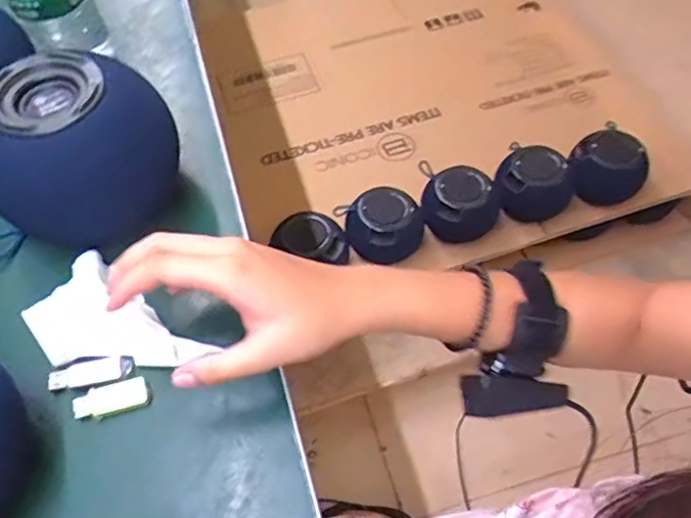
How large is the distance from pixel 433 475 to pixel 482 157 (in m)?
0.79

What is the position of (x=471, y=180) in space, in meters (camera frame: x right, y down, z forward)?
(0.220, -0.135, 1.038)

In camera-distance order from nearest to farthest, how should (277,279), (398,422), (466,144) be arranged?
1. (277,279)
2. (398,422)
3. (466,144)

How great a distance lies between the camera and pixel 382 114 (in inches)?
60.28

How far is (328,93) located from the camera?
1547 millimetres

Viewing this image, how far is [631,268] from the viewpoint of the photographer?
117.6 cm

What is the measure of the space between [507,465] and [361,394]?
286 millimetres

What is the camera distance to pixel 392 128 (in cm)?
125.9

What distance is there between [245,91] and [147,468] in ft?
3.57

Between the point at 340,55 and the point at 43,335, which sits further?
the point at 340,55

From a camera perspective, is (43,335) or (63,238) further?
(63,238)

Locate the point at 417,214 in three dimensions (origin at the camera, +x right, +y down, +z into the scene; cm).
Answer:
(12.8, -7.8, 104.7)

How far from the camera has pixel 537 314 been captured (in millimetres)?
368

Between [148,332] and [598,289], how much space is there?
0.29 m

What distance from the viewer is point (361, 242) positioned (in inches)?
39.70

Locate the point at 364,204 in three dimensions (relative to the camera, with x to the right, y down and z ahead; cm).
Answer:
(3.3, -8.9, 99.8)

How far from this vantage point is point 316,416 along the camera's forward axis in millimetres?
1098

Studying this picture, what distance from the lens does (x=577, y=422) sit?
3.260 ft

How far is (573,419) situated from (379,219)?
0.48m

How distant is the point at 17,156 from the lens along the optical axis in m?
0.41

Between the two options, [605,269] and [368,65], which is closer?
[605,269]

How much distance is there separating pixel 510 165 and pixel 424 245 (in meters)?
0.20

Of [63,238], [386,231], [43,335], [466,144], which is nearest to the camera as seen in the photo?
[43,335]
